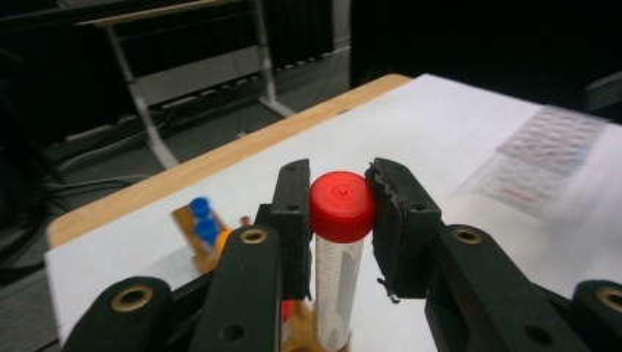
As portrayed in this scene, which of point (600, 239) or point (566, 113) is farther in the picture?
point (566, 113)

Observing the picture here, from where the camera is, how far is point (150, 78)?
1.615 metres

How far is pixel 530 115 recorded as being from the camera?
0.587 meters

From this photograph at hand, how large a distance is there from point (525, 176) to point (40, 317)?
4.483 feet

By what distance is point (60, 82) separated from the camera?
1.742m

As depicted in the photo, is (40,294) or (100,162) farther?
(100,162)

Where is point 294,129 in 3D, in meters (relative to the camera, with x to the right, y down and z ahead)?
(-0.034, -0.094, 0.640)

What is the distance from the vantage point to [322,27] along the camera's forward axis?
2.578m

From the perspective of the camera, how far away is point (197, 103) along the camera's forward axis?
7.190 feet

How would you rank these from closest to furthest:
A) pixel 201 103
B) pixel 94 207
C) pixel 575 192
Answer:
pixel 575 192 → pixel 94 207 → pixel 201 103

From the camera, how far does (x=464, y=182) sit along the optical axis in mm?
452

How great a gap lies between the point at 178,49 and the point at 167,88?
1.110ft

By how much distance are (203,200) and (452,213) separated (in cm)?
30.7

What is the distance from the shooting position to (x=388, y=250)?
3.34 inches

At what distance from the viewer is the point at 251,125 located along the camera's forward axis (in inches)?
74.63

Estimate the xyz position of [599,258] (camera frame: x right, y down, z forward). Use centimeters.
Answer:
(30.9, 8.8, 33.9)

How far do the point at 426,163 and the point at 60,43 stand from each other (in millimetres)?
2029
